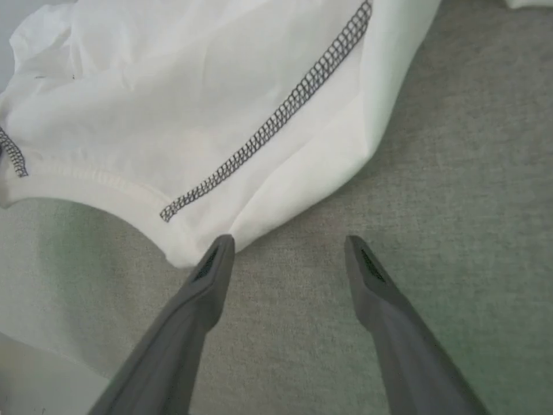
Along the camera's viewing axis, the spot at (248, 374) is 14.5 cm out.
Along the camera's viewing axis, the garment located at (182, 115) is 16.1 cm out.
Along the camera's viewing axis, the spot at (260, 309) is 14.2 cm out.
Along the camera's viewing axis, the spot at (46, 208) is 27.0 cm out.
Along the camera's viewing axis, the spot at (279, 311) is 13.7 cm out.
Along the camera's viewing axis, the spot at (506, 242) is 9.0 cm out.
